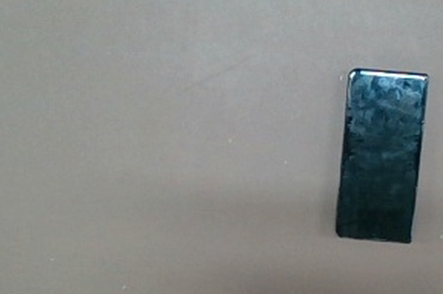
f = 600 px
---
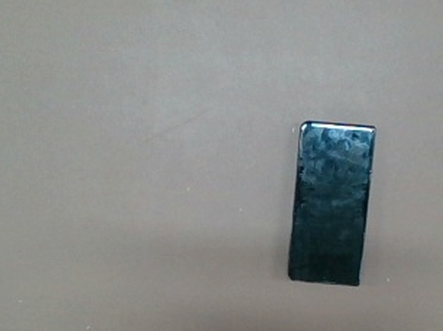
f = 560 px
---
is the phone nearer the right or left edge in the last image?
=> right
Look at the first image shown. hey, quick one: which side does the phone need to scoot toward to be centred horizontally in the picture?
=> left
